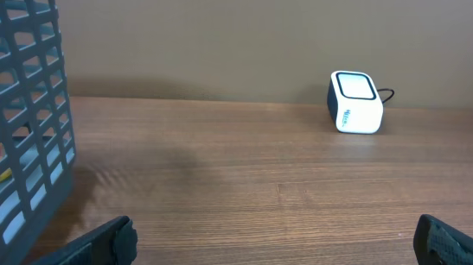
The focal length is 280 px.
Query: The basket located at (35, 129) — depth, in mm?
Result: 247 millimetres
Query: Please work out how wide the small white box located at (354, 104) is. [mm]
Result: 106 millimetres
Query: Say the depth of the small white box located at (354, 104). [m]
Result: 0.522 metres
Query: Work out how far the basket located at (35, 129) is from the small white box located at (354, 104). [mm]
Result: 457 millimetres
